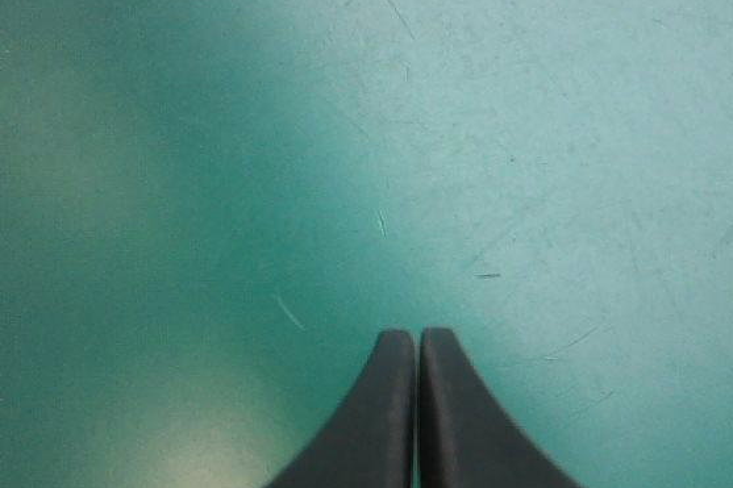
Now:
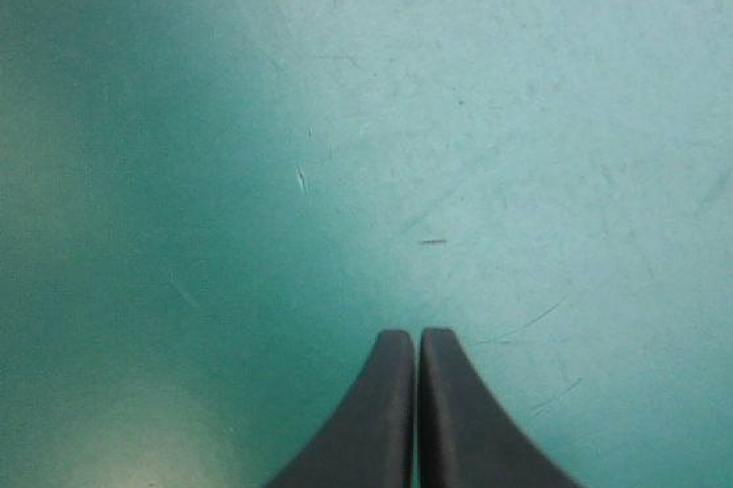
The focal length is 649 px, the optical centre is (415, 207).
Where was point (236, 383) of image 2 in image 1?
[331, 389]
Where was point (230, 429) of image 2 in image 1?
hidden
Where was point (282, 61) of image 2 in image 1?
[365, 126]
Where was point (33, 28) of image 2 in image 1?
[168, 101]
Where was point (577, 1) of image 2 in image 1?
[610, 73]
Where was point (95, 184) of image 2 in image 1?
[219, 227]
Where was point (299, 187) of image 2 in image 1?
[380, 230]
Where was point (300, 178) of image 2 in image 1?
[381, 222]
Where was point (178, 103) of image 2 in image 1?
[282, 161]
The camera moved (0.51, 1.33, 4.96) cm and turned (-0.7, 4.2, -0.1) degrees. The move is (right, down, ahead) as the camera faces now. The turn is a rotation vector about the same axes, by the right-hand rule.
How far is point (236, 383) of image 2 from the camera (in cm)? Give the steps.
Same point in image 1: (331, 389)
Lens distortion: small
With the camera's turn undone = (331, 389) rotated by (0.7, -4.2, 0.1) degrees = (282, 382)
Disparity in x = 282 - 236 = 46 px
Pixels from centre = 282 - 415 = -133 px
Depth = (focal length * move right - pixels from centre * move ahead) / disparity = (649 * 0.51 - (-133) * 4.96) / 46 = (330.99 - (-659.68)) / 46 = 990.67 / 46 = 21.5 cm
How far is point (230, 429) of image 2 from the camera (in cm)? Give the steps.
Same point in image 1: hidden, so can't triangulate
Depth: about 20.8 cm
